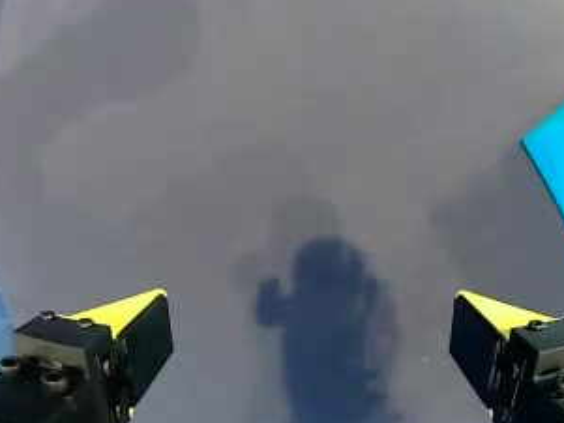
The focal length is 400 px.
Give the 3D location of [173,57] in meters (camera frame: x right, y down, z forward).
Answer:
(-0.126, -0.171, 0.409)

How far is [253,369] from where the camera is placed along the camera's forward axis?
395 millimetres

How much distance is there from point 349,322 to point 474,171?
20.8 centimetres

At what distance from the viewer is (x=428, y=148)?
15.35 inches

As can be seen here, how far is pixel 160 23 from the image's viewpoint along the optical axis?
1.350 ft

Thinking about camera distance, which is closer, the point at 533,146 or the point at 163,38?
the point at 533,146

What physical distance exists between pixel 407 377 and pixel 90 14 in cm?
57.4

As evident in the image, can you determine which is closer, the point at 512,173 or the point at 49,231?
the point at 512,173

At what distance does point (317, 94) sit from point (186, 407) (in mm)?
375

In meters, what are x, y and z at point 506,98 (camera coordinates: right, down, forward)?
(0.258, -0.124, 0.385)

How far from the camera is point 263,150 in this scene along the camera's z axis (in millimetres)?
400

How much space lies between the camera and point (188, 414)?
0.397m

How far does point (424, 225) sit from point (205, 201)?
22.7cm

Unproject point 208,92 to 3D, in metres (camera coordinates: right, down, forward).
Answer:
(-0.080, -0.126, 0.405)

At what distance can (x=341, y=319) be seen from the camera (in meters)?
0.391

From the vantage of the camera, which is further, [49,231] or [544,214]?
[49,231]

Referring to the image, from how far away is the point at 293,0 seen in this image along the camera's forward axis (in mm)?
403

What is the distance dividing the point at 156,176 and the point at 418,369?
34.8cm

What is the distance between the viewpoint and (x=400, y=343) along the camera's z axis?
386 mm

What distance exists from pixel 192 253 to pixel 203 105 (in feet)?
0.514

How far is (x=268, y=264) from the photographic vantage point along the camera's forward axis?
0.397m
